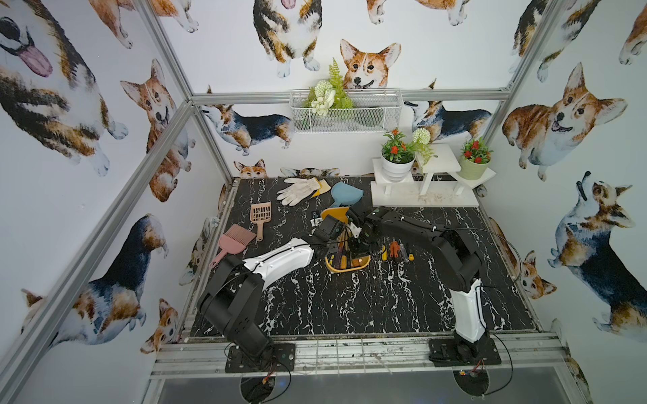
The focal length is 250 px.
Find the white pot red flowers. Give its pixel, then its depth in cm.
(393, 171), 94.6 cm
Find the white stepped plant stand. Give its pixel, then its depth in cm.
(437, 182), 122.5 cm
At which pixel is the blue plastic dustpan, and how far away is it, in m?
(343, 193), 1.184 m
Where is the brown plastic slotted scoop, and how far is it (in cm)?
(260, 213), 110.5 cm
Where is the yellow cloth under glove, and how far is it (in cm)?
(324, 186), 119.3 cm
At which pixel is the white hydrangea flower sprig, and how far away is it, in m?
(420, 146), 0.917 m
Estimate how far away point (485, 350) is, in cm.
76.0
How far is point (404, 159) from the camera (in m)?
0.936
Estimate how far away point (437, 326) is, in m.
0.813
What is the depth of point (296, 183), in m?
1.183
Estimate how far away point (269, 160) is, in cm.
120.5
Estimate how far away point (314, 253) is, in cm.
62.9
